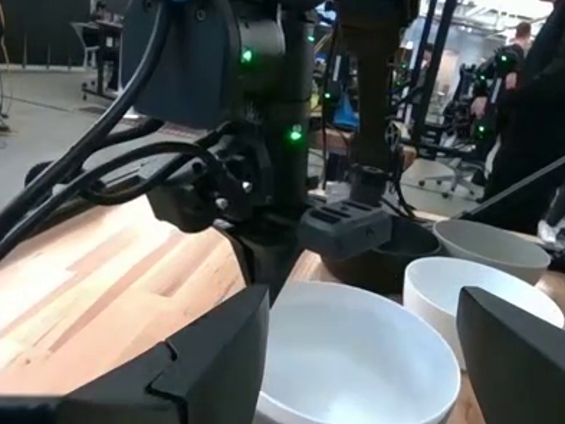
[INFO] depth at the surface at (262, 128): 277 mm
[INFO] measured distance the surface at (262, 128) to the surface at (25, 312): 273 mm
[INFO] the surface at (377, 285) to the surface at (295, 42) straight line: 347 mm
[INFO] range the surface at (91, 10) to the surface at (68, 46): 446 mm
[INFO] distance from camera to the surface at (39, 270): 472 mm
[INFO] sensor-to-surface at (377, 285) distance: 538 mm
